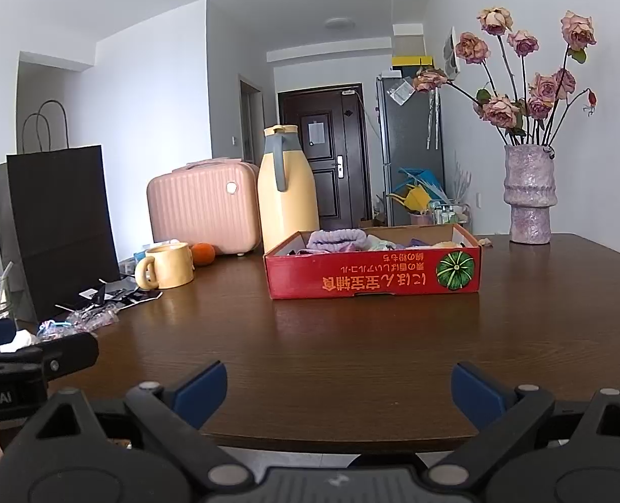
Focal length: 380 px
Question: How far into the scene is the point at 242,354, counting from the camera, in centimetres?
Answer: about 41.5 centimetres

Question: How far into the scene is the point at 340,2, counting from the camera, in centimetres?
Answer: about 318.5 centimetres

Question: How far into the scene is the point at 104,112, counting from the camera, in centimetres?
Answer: about 318.8 centimetres

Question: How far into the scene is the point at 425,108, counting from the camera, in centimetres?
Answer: about 315.7 centimetres

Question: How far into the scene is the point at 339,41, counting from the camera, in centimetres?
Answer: about 439.0 centimetres

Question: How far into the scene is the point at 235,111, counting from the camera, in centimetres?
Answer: about 367.4 centimetres

